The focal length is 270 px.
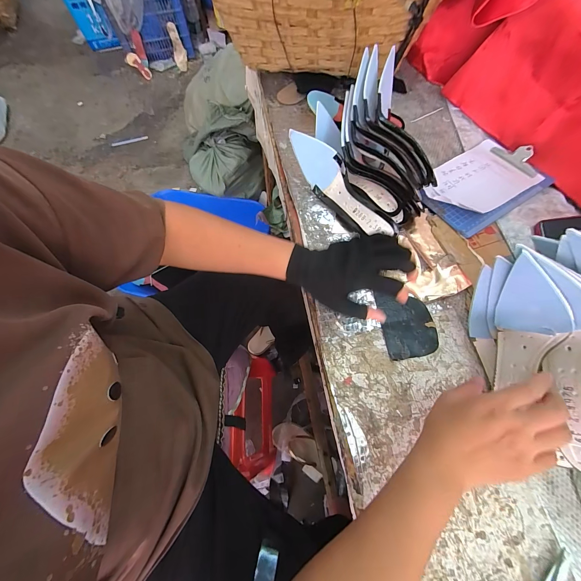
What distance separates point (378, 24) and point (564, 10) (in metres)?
0.27

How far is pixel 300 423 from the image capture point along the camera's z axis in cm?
100.3

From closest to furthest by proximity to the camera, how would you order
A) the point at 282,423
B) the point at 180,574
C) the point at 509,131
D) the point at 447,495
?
the point at 447,495, the point at 180,574, the point at 509,131, the point at 282,423

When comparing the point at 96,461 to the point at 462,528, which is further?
the point at 462,528

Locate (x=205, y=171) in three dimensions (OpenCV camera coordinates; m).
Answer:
(-0.366, -0.514, 1.153)

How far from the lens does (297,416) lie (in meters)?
1.01

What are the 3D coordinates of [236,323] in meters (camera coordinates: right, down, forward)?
(-0.122, 0.073, 0.600)

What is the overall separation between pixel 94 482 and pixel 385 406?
1.055 feet

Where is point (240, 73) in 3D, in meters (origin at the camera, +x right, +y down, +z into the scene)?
(-0.231, -0.996, 1.220)

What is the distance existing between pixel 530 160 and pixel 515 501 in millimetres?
560

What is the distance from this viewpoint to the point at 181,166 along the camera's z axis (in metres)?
1.56

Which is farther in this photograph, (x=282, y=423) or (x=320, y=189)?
(x=282, y=423)

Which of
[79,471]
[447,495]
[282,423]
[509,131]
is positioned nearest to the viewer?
[79,471]

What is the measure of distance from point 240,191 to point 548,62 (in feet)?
3.17

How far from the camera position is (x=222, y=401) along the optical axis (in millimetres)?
567

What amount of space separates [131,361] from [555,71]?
79.8 centimetres

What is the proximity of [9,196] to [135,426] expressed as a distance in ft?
0.86

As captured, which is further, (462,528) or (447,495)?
(462,528)

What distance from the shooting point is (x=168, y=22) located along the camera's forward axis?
179.9 centimetres

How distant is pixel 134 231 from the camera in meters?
0.30

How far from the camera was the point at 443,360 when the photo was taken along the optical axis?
385mm

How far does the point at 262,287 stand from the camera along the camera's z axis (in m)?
0.60

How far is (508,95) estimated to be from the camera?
20.04 inches
